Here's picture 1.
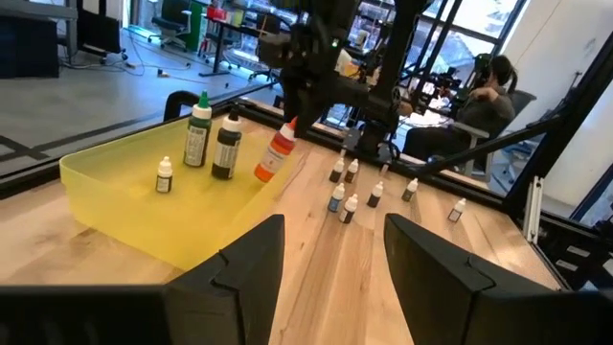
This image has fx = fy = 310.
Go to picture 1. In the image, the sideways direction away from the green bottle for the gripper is right.
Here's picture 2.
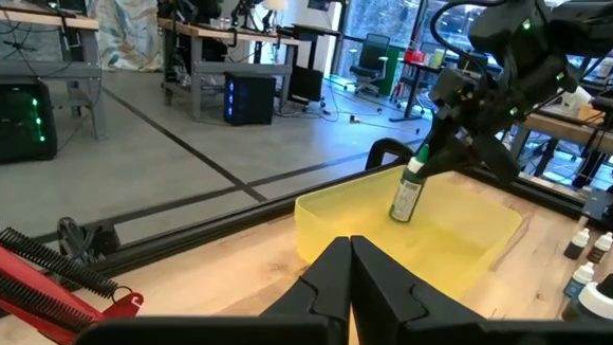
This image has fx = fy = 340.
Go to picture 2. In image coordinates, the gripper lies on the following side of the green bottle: left.
